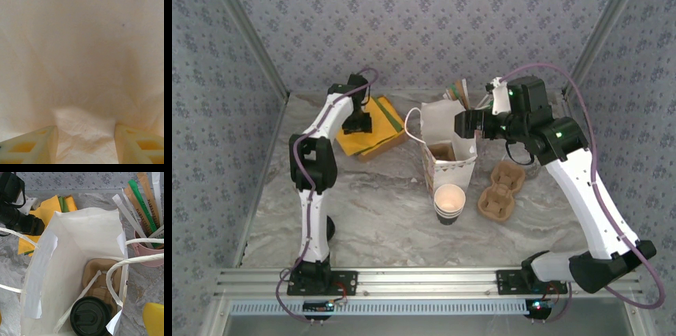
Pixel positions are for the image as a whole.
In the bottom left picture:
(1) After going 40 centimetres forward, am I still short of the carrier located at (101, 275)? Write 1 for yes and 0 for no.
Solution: 0
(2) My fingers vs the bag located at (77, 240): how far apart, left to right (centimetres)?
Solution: 1.7 centimetres to the right.
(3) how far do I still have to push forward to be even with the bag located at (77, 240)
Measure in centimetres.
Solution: Roughly 25.7 centimetres.
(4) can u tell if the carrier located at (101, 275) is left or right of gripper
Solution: Right.
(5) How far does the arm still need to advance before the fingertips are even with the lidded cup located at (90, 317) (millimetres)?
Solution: Roughly 146 millimetres.
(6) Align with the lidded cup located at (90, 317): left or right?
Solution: Right.
